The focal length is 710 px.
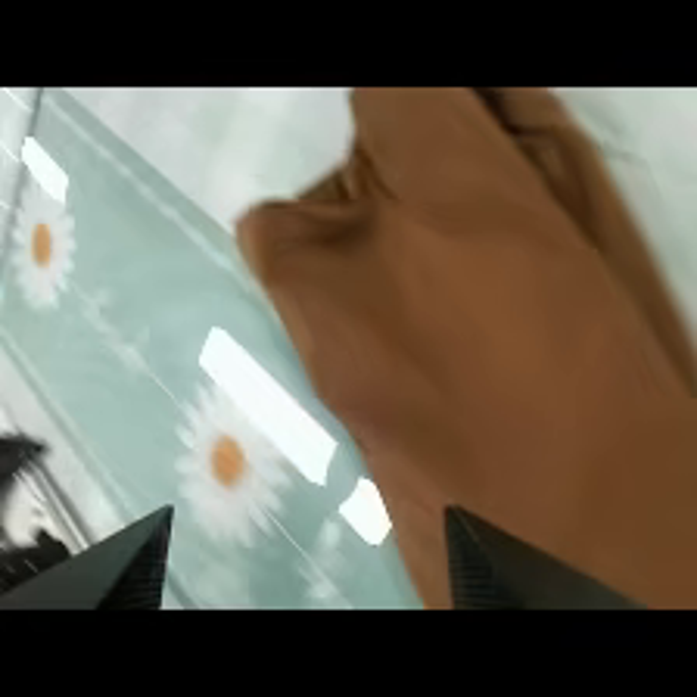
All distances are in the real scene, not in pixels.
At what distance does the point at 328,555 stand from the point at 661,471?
0.665ft

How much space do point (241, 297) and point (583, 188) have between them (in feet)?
0.725

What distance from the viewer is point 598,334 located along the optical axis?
29.5 cm

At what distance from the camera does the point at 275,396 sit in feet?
1.444

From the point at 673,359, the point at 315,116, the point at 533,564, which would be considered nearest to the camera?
the point at 533,564

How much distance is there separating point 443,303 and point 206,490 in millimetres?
237

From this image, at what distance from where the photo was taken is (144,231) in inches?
20.19

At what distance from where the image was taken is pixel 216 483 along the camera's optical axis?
1.621ft

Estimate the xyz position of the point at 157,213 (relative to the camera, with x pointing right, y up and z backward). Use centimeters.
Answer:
(-10.2, 12.2, -49.9)

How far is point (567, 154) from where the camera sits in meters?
0.296

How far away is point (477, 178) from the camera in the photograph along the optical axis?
319 mm

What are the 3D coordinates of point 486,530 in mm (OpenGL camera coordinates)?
(46, -35, -176)

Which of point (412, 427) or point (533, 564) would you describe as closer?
point (533, 564)

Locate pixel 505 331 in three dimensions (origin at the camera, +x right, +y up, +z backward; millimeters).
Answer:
(92, 25, -323)

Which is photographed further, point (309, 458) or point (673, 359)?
point (309, 458)

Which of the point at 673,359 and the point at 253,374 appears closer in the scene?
the point at 673,359

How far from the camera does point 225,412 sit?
1.564 ft

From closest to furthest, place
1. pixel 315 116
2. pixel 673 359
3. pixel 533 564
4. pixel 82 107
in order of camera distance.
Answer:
pixel 533 564 < pixel 673 359 < pixel 315 116 < pixel 82 107

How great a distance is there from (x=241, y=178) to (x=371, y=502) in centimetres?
20.9

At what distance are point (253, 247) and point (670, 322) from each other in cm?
20.2

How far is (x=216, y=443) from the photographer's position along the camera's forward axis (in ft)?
1.600

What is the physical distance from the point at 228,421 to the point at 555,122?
27.1 centimetres

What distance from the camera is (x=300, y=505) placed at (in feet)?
1.440
